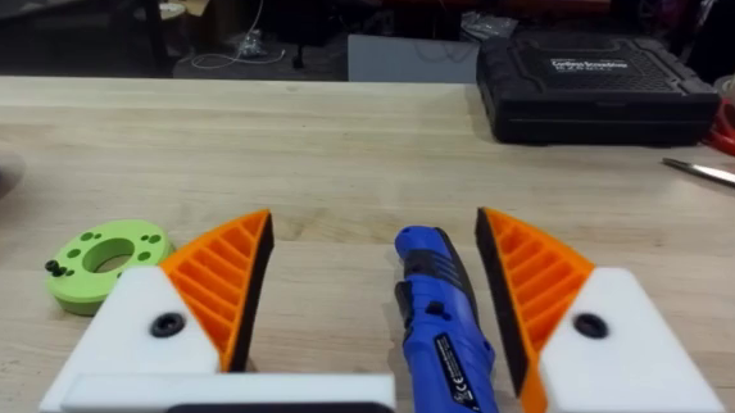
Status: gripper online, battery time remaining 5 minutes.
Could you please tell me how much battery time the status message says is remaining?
5 minutes remaining

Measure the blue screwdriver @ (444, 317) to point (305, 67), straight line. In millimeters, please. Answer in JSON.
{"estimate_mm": 2626}

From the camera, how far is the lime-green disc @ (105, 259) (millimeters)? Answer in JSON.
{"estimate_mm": 388}

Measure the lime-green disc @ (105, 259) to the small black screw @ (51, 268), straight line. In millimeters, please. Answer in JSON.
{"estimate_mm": 43}

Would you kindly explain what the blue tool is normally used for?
It is normally used for driving in and removing screws.

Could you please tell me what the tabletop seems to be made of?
The tabletop seems to be made of light-coloured wood.

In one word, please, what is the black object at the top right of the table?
Case

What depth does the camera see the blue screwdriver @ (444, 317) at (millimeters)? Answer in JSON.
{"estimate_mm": 301}

